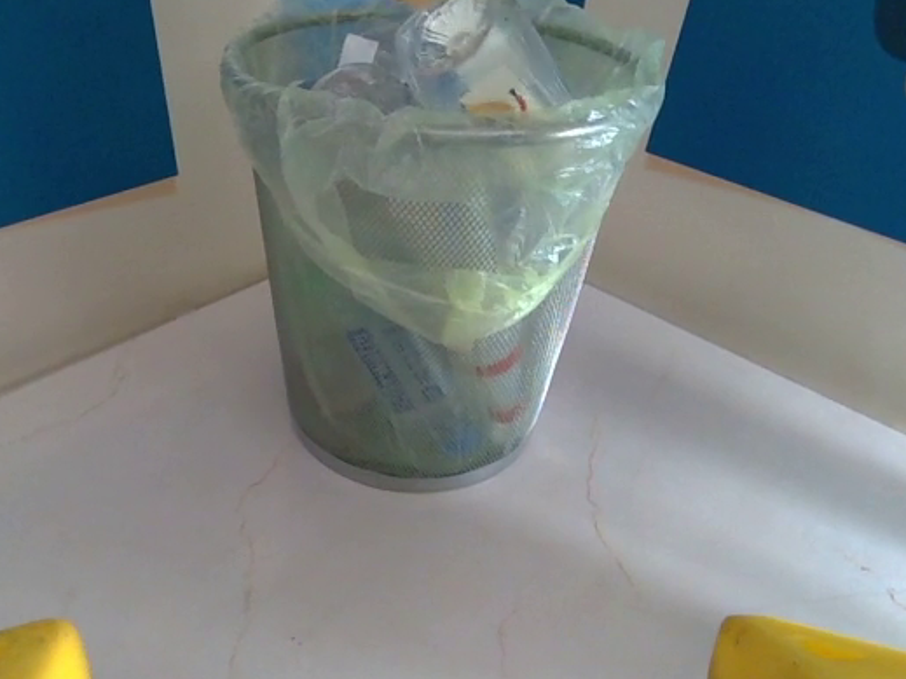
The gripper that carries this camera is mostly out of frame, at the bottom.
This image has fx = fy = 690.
Q1. Relative to my fingertips, how far to the side is the greenish bag @ (421, 262), in mm? Count right as positive.
A1. 15

Q2. Under 100 mm from my fingertips to the bin @ (418, 313)?
A2. No.

Q3. Along the line the hand is pointing, how far ahead of the fingertips does the greenish bag @ (421, 262) lie, in mm?
A3. 303

